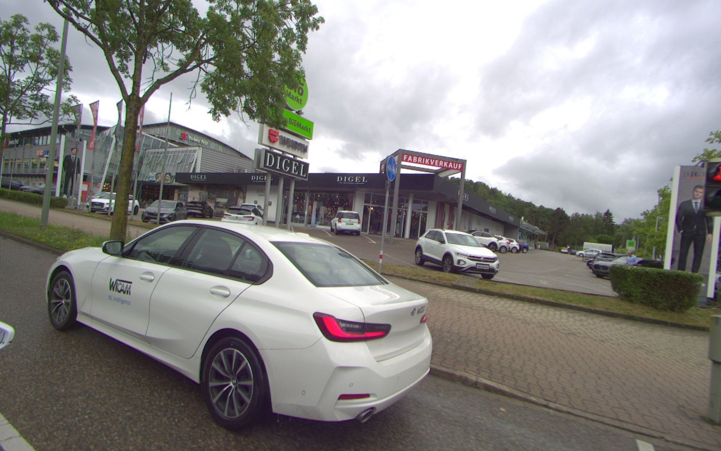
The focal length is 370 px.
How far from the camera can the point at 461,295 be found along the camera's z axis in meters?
9.90

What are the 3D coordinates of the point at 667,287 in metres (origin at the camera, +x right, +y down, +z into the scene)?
(8.67, 1.41, 10.51)

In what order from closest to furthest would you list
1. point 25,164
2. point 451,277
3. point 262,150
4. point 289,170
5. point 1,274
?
point 1,274
point 451,277
point 262,150
point 289,170
point 25,164

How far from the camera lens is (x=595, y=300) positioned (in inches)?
422

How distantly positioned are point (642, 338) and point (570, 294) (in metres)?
3.20

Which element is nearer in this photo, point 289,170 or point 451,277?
point 451,277

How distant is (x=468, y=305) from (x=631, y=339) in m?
3.25

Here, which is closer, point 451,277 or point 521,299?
point 521,299

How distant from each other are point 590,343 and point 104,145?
63438 millimetres

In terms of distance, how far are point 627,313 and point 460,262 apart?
4.68 metres

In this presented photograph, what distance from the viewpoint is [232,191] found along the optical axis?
126ft

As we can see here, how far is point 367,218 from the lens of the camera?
35.1 metres

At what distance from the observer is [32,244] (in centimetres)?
1015

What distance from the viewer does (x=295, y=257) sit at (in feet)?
9.06

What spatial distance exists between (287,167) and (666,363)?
15009 millimetres

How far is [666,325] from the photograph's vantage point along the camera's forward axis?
9814mm

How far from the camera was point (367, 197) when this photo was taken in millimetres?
35749

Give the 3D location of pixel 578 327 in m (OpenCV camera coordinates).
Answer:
(4.69, 1.92, 8.02)

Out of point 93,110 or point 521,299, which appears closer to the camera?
point 521,299

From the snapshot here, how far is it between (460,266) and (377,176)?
15.8m

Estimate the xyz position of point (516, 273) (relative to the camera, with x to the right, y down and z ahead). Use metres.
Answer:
(7.27, 1.71, 17.50)

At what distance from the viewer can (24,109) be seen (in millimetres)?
15544

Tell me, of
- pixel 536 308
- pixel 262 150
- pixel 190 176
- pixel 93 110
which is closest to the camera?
pixel 536 308
